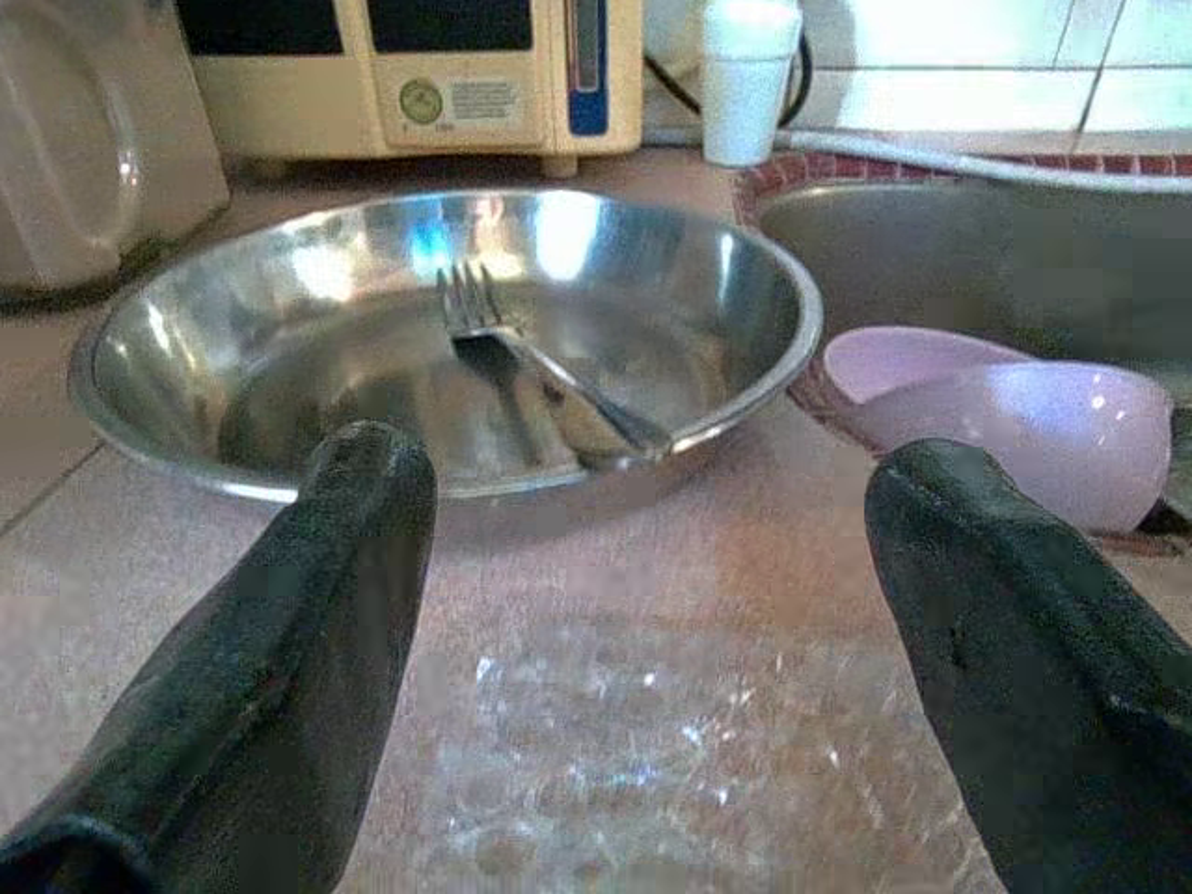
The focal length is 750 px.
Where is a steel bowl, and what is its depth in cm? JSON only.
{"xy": [295, 330], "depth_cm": 23.5}
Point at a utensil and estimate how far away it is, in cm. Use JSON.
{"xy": [1077, 433], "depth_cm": 28.6}
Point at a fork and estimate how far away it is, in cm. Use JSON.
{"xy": [474, 317], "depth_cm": 24.6}
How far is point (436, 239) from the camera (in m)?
0.262
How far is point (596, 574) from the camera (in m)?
0.159
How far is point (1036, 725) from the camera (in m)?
0.067
